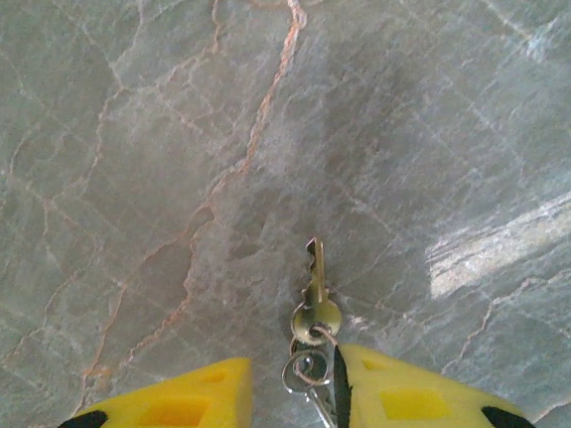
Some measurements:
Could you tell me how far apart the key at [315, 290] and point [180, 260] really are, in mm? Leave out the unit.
39
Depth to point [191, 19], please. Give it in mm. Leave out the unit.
91
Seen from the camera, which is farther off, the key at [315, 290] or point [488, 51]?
key at [315, 290]
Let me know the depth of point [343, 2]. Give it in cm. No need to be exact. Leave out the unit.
9
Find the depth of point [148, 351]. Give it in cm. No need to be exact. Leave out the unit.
12
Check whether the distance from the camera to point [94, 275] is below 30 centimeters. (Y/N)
Y
